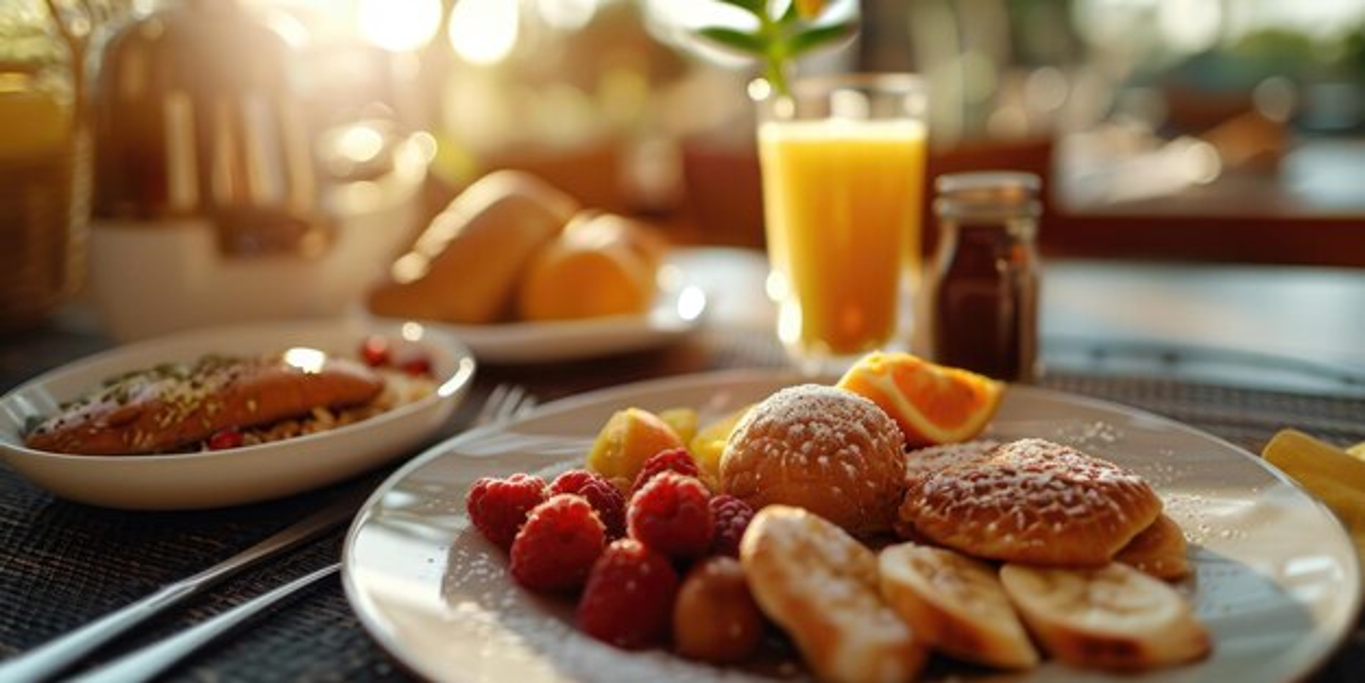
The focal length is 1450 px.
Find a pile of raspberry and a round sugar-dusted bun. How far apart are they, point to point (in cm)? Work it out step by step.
Pile of raspberry: at (615, 544), depth ≈ 41.9 cm
Round sugar-dusted bun: at (1032, 505), depth ≈ 41.9 cm
Gap in the image plane ≈ 12.0 cm
Depth gap = 41.9 - 41.9 = 0.0 cm
Distance = √(gap in the image plane² + depth gap²) = √(12.0² + 0.0²) = 12.0 cm
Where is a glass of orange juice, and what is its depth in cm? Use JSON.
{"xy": [842, 212], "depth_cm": 70.6}
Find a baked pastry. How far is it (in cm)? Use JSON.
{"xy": [199, 404], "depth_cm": 51.0}
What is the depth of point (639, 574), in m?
0.41
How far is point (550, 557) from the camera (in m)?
0.42
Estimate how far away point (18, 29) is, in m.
0.69
